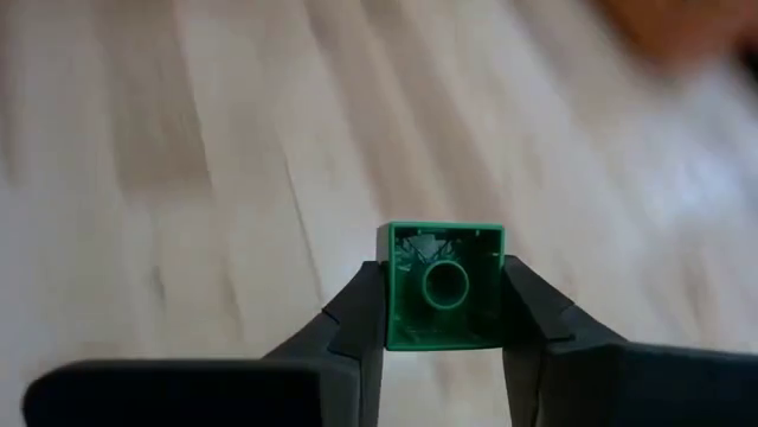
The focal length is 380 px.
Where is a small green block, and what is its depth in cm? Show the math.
Location: (447, 256)
Edges: (440, 222), (440, 350)
Apparent span = 350 - 222 = 128 px
Actual span ~ 3.1 cm
Depth = focal length * actual span / apparent span = 380 * 3.1 / 128 = 9.2 cm
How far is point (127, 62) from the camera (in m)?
0.225
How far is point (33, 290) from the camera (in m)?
0.173
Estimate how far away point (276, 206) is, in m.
0.212
